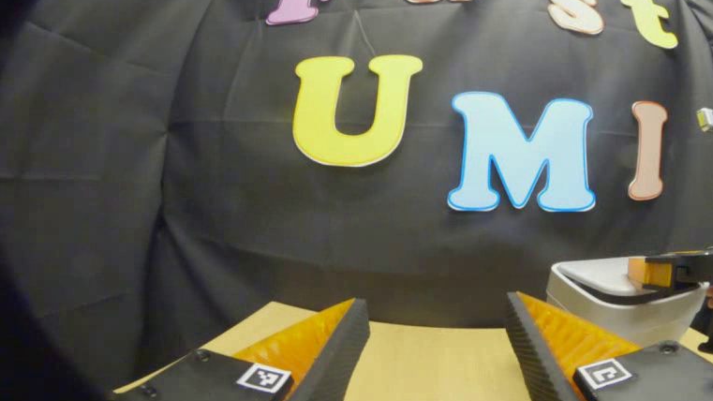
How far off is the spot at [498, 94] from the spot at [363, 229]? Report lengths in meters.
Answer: 0.559 m.
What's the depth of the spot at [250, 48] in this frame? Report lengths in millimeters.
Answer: 864 mm.
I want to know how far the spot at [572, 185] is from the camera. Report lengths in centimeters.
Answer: 64.1 cm.
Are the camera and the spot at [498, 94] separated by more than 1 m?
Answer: Nope.
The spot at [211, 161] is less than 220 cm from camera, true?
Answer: Yep.
